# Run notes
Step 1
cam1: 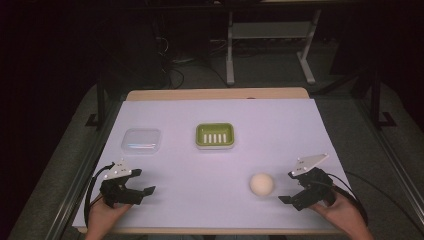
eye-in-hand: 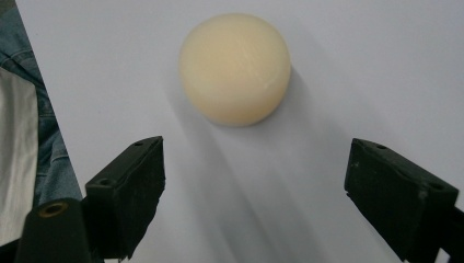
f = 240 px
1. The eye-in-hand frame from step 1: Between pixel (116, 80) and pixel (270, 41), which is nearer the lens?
pixel (270, 41)
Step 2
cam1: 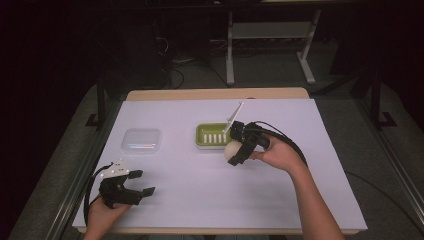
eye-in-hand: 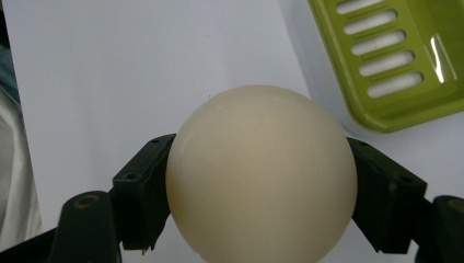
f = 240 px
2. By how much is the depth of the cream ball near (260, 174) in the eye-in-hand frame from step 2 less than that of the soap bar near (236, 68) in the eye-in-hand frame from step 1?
5.8 centimetres
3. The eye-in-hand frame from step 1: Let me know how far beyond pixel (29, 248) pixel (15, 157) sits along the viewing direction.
20.0 centimetres
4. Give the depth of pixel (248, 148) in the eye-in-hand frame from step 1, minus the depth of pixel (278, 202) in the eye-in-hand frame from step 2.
8.4 centimetres
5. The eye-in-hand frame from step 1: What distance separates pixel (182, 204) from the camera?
14.5 centimetres
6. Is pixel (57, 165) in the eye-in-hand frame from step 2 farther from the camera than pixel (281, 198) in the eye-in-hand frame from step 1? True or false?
true
